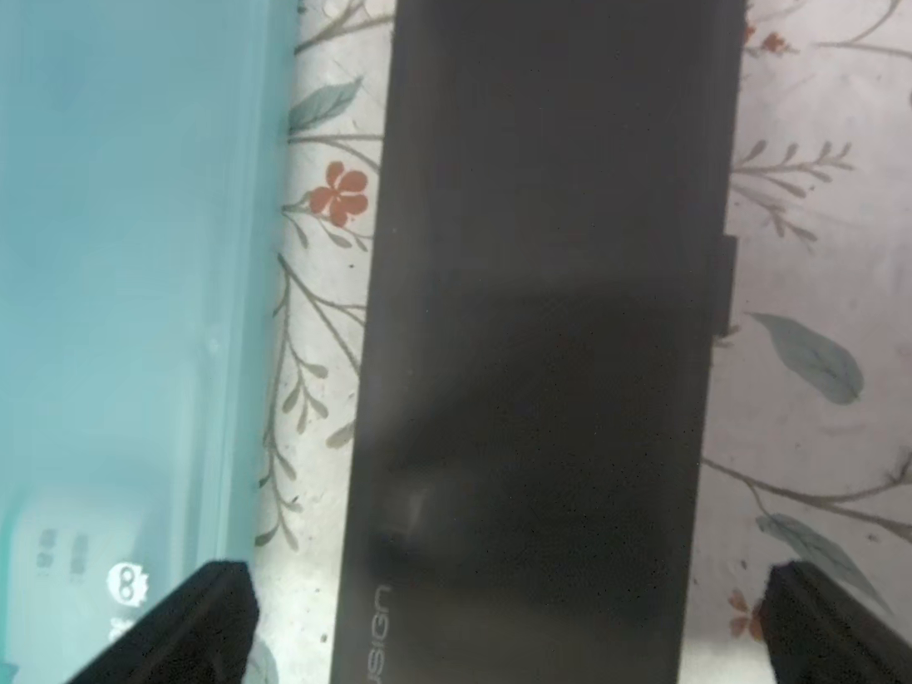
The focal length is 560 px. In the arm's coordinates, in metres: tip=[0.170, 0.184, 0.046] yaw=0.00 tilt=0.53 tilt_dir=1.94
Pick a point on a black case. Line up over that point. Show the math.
Black case: pixel (550, 277)
Where the gripper would land: (530, 549)
Gap right in the image ≈ 0.004 m
Gap up in the image ≈ 0.052 m
Image right, in the arm's axes = (cos(yaw), sin(yaw)) = (cos(0.00), sin(0.00)) = (1.000, 0.000)
Image up, in the arm's axes = (-sin(yaw), cos(yaw)) = (0.000, 1.000)
Move = gap right * image right + gap up * image up = 0.004 * (1.000, 0.000) + 0.052 * (0.000, 1.000) = (0.004, 0.052) m
Goal = tip + move = (0.170, 0.184) + (0.004, 0.052) = (0.174, 0.236) m
Distance to move = sqrt(0.004^2 + 0.052^2) = 0.052 m
Lined up already (within 0.02 m)? 0.052 >= 0.02, so no
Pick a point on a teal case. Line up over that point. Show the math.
Teal case: pixel (135, 149)
Where the gripper would land: (530, 549)
Gap right in the image ≈ -0.101 m
Gap up in the image ≈ 0.082 m
Image right, in the arm's axes = (cos(yaw), sin(yaw)) = (cos(0.00), sin(0.00)) = (1.000, 0.000)
Image up, in the arm's axes = (-sin(yaw), cos(yaw)) = (0.000, 1.000)
Move = gap right * image right + gap up * image up = -0.101 * (1.000, 0.000) + 0.082 * (0.000, 1.000) = (-0.101, 0.082) m
Goal = tip + move = (0.170, 0.184) + (-0.101, 0.082) = (0.069, 0.266) m
Distance to move = sqrt((-0.101)^2 + 0.082^2) = 0.130 m
Lined up already (within 0.02 m)? 0.130 >= 0.02, so no
